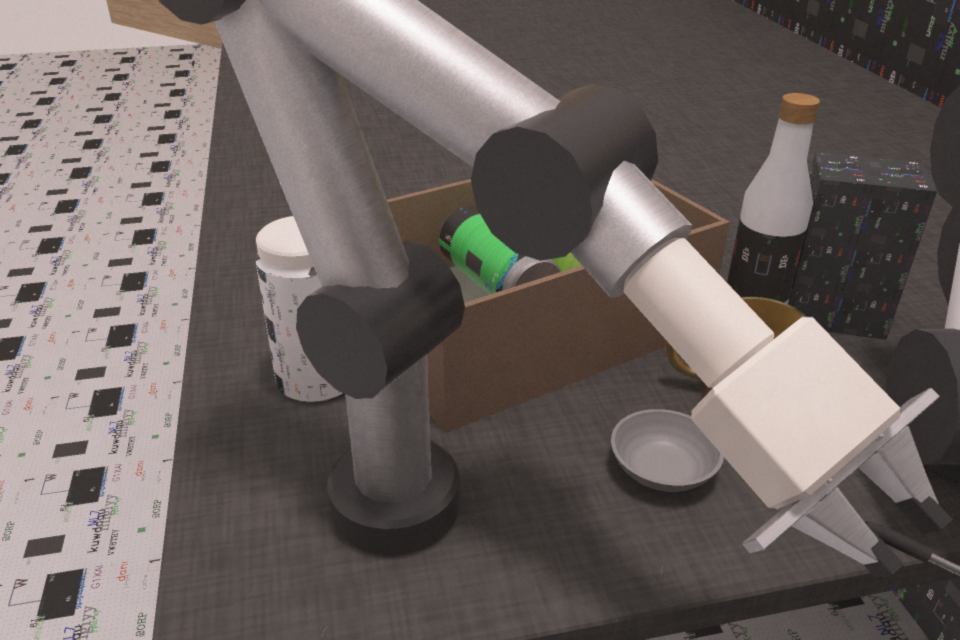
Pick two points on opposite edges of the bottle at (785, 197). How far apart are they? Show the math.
Physical size ≈ 5.7 cm
Opposite edges: (746, 190), (812, 203)
Size in the image = √((812 − 746)² + (203 − 190)²) = 67 px
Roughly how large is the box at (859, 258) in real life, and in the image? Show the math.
Physical size ≈ 17.0 cm
Opposite edges: (847, 334), (877, 158)
Size in the image = √((877 − 847)² + (334 − 158)²) = 179 px
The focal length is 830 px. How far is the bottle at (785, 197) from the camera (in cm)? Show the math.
Distance from the camera = focal length × physical size ÷ size in the image = 830 × 5.7 ÷ 67 = 70.6 cm
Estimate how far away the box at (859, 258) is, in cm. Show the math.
Distance from the camera = focal length × physical size ÷ size in the image = 830 × 17.0 ÷ 179 = 78.8 cm
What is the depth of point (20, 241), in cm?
277.6
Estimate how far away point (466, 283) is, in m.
0.837
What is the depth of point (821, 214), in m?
0.763
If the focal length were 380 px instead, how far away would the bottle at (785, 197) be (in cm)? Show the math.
Distance from the camera = focal length × physical size ÷ size in the image = 380 × 5.7 ÷ 67 = 32.3 cm
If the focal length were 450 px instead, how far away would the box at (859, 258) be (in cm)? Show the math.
Distance from the camera = focal length × physical size ÷ size in the image = 450 × 17.0 ÷ 179 = 42.7 cm
